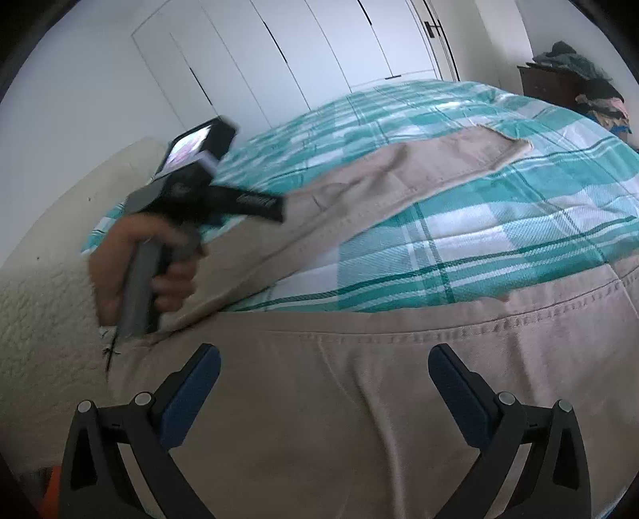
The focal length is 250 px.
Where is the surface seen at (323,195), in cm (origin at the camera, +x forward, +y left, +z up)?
(39.0, -0.1, 12.9)

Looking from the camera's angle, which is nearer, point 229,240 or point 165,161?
point 165,161

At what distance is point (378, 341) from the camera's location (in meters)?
0.16

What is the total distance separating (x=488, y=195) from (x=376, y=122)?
1.571 ft

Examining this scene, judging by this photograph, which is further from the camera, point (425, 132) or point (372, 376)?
point (425, 132)

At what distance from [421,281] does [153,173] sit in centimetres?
175.6

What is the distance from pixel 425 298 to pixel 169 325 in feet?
1.09

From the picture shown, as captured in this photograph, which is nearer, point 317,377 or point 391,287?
point 317,377

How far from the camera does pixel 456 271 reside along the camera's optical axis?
0.20m

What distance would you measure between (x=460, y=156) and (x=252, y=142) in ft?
4.11

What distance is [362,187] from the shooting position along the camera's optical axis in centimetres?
35.7

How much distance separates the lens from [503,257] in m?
0.18

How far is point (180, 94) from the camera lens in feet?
5.18

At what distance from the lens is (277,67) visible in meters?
1.52

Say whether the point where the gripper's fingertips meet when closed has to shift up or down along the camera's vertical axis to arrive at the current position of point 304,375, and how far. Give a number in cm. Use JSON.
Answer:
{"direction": "down", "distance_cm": 3.9}

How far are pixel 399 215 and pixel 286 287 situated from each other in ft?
0.52

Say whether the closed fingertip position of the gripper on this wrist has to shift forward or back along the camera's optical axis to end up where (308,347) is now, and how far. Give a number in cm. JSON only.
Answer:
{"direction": "forward", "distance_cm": 6.2}

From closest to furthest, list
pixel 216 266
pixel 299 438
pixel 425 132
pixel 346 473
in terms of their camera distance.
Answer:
pixel 346 473
pixel 299 438
pixel 216 266
pixel 425 132

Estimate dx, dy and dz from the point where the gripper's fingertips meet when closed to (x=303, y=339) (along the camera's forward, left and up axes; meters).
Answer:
(0.071, 0.017, -0.018)

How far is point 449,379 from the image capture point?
0.08 meters

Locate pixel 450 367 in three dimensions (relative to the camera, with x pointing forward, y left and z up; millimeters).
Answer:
(84, -51, -37)

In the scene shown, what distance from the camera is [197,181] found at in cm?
17.5

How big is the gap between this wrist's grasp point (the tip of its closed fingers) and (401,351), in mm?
57

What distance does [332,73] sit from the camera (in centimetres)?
156.7

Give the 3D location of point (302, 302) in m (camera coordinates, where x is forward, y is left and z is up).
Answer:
(0.246, 0.021, -0.029)

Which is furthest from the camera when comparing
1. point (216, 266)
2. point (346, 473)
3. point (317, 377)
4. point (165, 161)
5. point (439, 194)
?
point (216, 266)

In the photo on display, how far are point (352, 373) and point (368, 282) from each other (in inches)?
3.86
